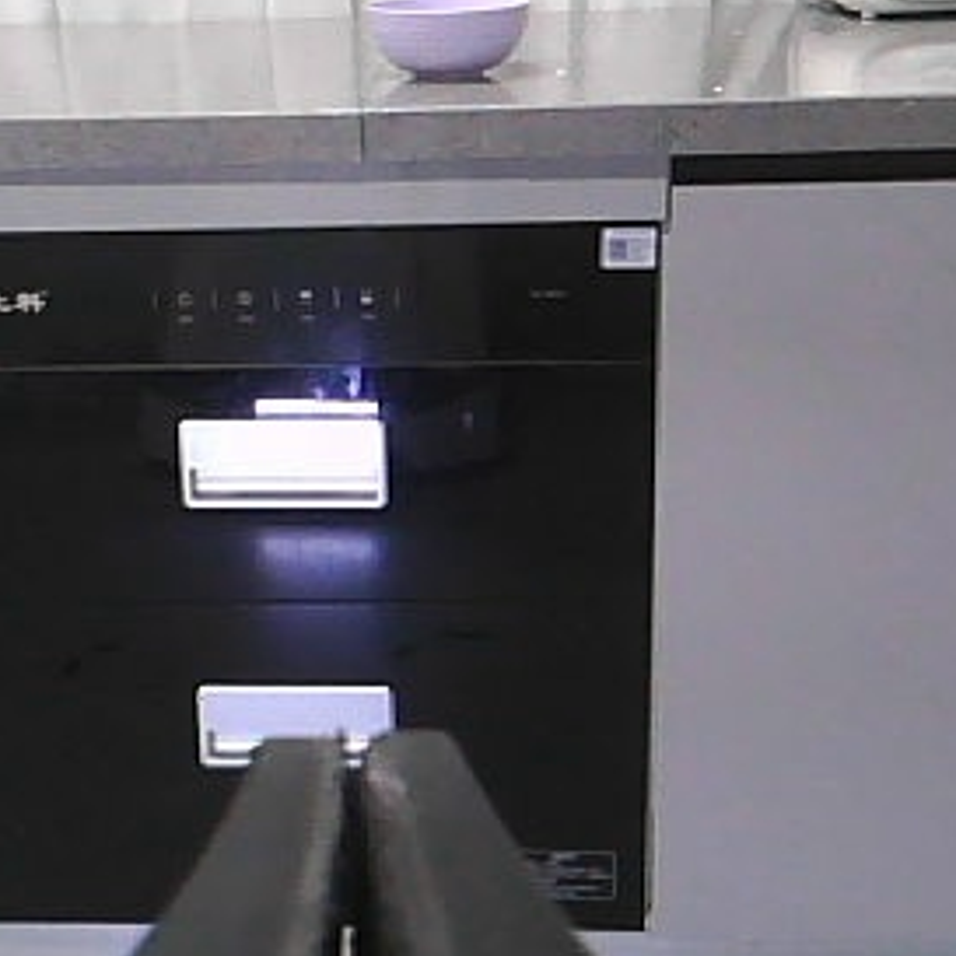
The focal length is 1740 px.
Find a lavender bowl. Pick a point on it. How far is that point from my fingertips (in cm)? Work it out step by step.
Where the fingertips would meet: at (359, 862), depth ≈ 12.0 cm
Lavender bowl: at (442, 36), depth ≈ 134.9 cm
Forward = object depth − fingertip depth = 134.9 − 12.0 = 122.9 cm
Right of the fingertips ≈ 6.6 cm
Down from the fingertips ≈ -33.4 cm
Straight-line distance = √(forward² + right² + down²) = √(122.9² + 6.6² + (-33.4)²) = 127.5 cm
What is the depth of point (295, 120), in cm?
127.3
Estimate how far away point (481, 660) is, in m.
1.429
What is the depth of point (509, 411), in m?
1.352
